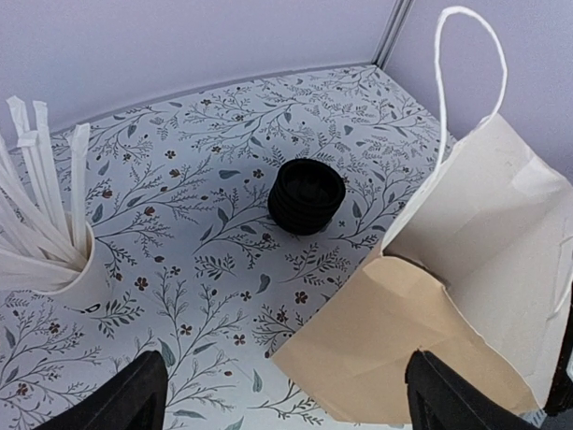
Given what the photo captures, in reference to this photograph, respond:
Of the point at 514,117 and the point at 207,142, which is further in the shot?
the point at 514,117

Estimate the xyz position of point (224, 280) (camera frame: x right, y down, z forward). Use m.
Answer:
(-0.075, 0.081, 0.379)

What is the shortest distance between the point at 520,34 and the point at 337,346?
0.711m

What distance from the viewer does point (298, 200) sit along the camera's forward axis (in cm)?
37.6

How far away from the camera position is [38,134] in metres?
0.193

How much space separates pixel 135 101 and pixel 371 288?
56.1 cm

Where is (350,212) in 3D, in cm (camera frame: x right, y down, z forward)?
(9.6, -0.3, 47.7)

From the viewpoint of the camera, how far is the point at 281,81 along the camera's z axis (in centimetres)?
63.7

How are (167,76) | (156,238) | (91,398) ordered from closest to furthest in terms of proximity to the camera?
(91,398)
(156,238)
(167,76)

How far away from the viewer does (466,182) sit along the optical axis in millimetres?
270

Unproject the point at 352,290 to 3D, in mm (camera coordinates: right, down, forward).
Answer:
(32, 37, 151)

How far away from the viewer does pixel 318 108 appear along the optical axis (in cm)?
60.5

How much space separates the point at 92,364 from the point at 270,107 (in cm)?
51.1

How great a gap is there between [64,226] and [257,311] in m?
0.234

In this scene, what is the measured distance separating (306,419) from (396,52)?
86.4 cm

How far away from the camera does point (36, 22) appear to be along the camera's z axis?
304mm

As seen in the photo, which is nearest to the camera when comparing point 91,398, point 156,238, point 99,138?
point 91,398

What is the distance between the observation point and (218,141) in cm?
50.4

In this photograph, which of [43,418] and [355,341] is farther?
[43,418]

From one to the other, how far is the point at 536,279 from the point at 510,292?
0.103 ft

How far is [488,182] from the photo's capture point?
0.255m

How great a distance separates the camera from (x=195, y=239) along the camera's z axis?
1.316 ft

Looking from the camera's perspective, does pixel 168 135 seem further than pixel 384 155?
No
